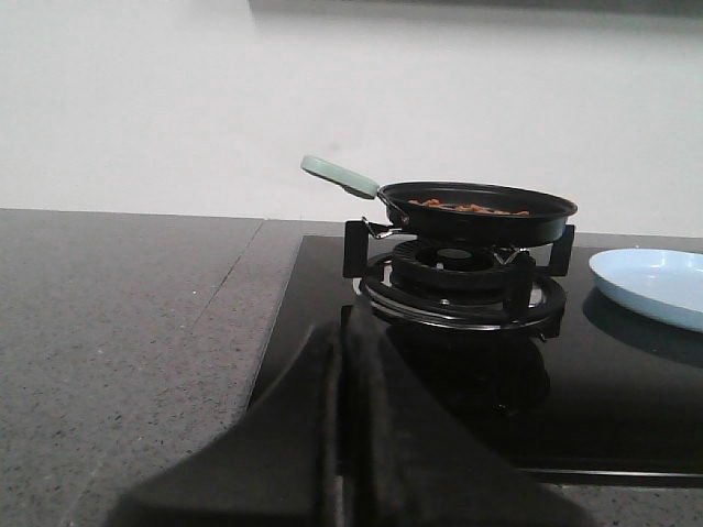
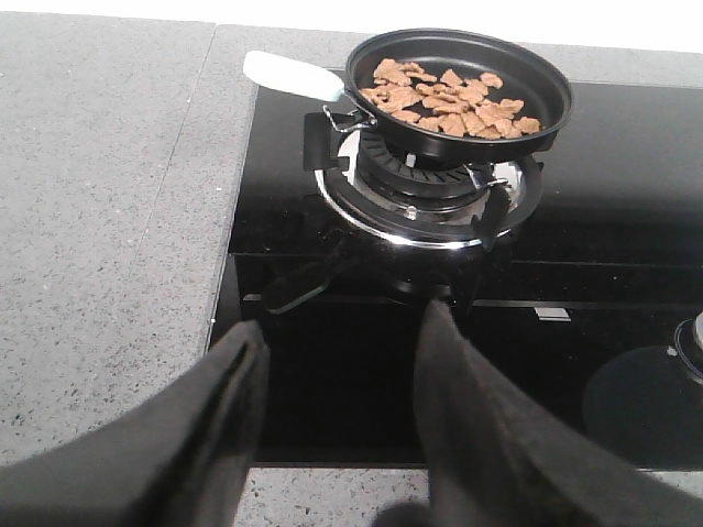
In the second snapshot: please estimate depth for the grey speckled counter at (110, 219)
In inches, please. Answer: 15.5 in
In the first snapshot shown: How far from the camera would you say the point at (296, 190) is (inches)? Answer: 29.0 in
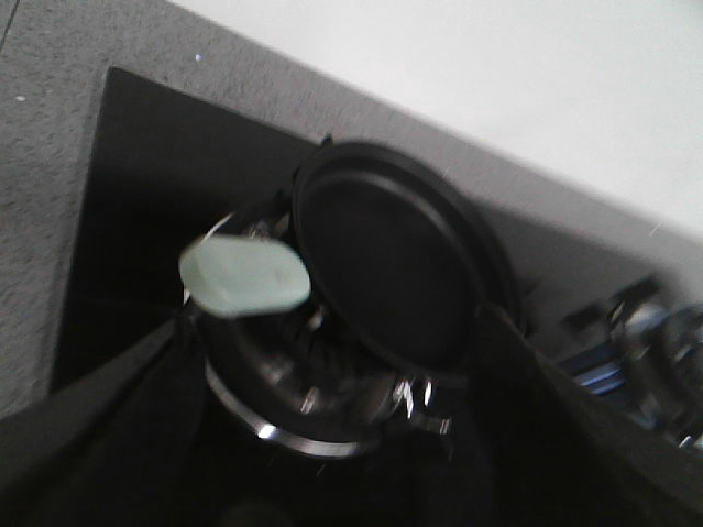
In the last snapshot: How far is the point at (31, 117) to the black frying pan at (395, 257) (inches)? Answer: 9.3 in
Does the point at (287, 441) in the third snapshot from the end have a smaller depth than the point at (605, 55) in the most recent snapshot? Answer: yep
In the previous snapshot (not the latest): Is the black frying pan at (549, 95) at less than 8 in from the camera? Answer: nope
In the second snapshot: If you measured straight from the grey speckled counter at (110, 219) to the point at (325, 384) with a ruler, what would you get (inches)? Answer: 8.1 in
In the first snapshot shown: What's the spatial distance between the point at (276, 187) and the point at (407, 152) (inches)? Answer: 7.3 in
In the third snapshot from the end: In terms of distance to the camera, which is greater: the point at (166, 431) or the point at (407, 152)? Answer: the point at (407, 152)
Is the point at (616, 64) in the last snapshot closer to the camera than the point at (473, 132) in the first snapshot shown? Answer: yep
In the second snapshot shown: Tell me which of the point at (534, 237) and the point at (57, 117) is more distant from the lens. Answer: the point at (57, 117)
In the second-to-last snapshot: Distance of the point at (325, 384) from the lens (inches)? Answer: 12.3 in
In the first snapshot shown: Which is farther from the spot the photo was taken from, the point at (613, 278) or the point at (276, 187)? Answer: the point at (276, 187)
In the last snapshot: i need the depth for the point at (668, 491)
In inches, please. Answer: 2.5 in
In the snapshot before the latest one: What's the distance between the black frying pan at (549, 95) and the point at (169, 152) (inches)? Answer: 12.1 in
